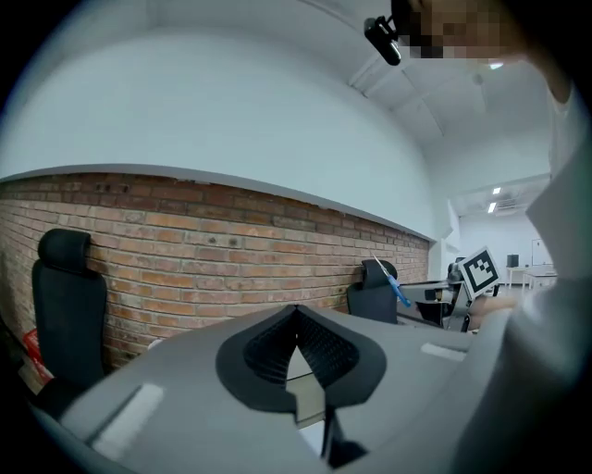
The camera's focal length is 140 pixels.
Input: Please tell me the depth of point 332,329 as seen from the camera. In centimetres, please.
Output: about 6.8 centimetres
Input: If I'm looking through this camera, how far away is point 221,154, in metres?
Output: about 0.425 metres
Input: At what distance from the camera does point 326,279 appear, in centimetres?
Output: about 73.7 centimetres
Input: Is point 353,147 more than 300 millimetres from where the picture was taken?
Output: yes
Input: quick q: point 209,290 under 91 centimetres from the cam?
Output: yes
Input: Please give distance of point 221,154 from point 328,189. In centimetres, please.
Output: about 46.8 centimetres
